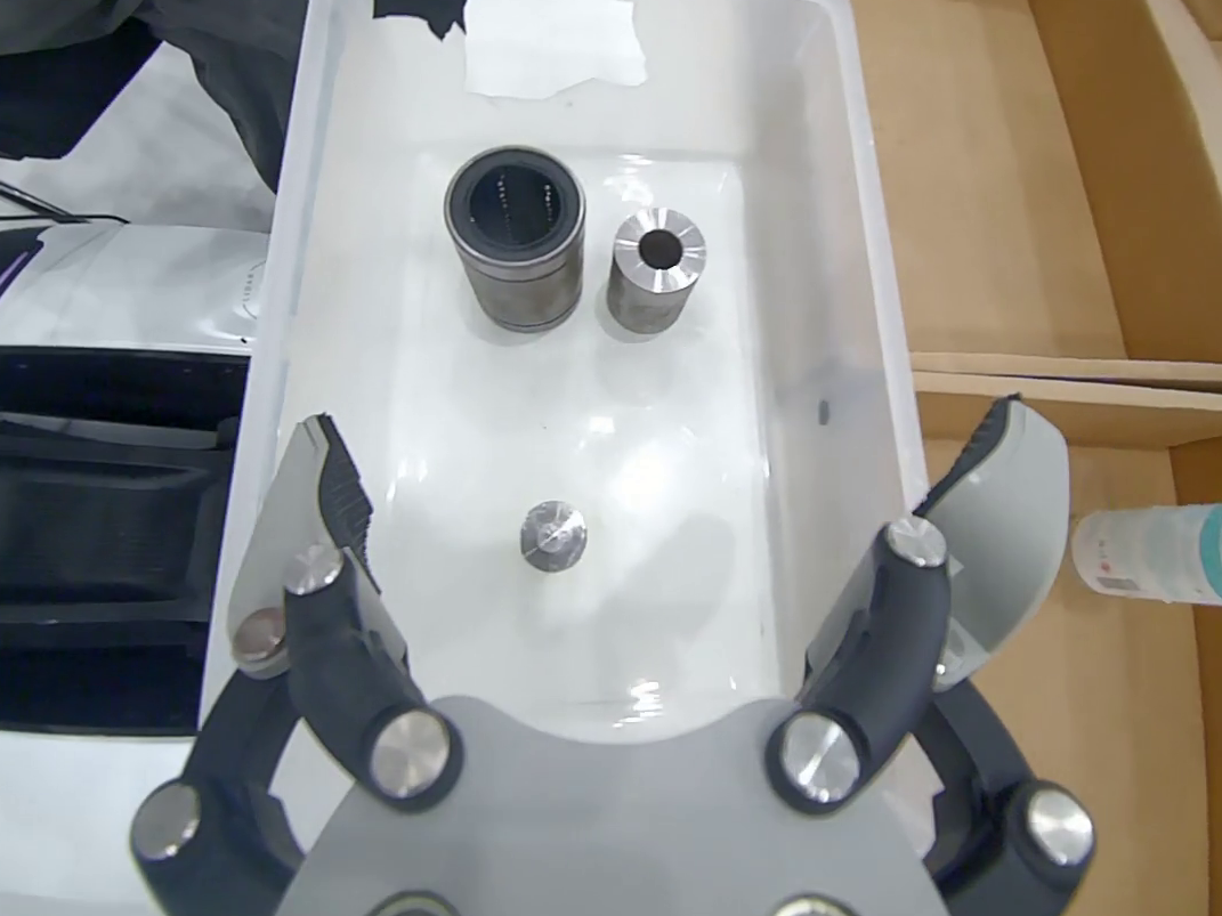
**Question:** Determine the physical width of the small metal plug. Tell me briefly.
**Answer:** Roughly 2.3 centimetres.

